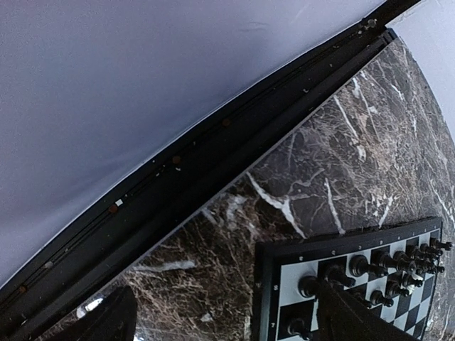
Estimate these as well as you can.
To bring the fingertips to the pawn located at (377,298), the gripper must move 14.6 centimetres to the right, 9.6 centimetres down and 5.2 centimetres forward.
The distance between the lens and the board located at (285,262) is 16.0 centimetres.
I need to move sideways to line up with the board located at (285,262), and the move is 4.2 centimetres to the right.
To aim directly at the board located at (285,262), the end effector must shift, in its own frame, down.
